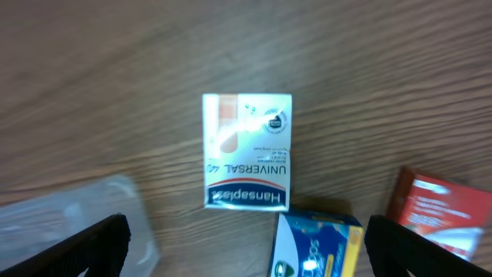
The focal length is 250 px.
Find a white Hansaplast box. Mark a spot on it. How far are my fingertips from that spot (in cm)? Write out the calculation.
Where the fingertips would meet: at (243, 229), depth ≈ 9.5 cm
White Hansaplast box: at (247, 118), depth ≈ 22.4 cm
Forward = object depth − fingertip depth = 22.4 − 9.5 = 12.9 cm
Right of the fingertips ≈ 0.3 cm
Down from the fingertips ≈ -5.2 cm
Distance = √(forward² + right² + down²) = √(12.9² + 0.3² + (-5.2)²) = 13.9 cm
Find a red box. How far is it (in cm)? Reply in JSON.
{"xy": [440, 208], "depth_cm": 22.7}
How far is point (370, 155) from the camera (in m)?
0.254
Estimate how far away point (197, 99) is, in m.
0.263
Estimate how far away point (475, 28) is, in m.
0.232
